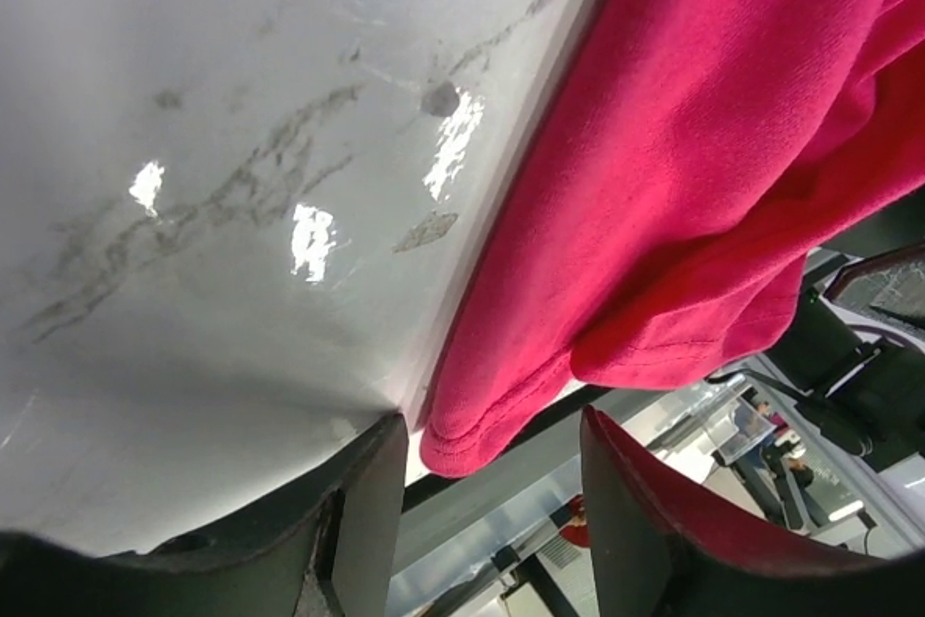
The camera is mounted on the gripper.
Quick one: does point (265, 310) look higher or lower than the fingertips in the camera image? In the camera image, point (265, 310) appears higher than the fingertips.
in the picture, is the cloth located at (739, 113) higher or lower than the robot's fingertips In the picture, the cloth located at (739, 113) appears higher than the robot's fingertips.
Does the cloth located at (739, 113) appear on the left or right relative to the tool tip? The answer is right.
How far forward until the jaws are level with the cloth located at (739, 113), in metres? 0.011 metres.
